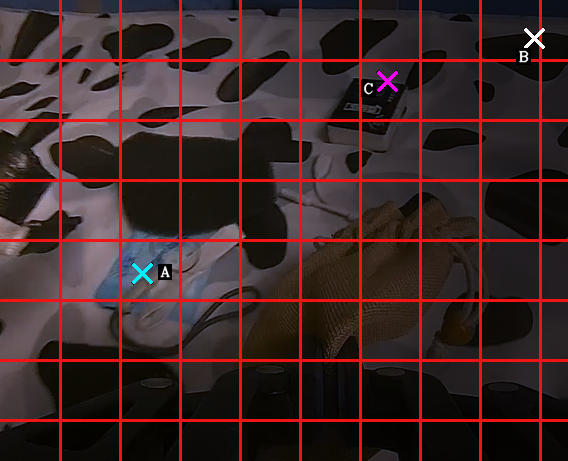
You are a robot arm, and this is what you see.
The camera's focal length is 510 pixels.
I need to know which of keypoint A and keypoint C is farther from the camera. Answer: keypoint C
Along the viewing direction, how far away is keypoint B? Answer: 42.9 cm
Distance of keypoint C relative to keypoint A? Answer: 28.4 cm
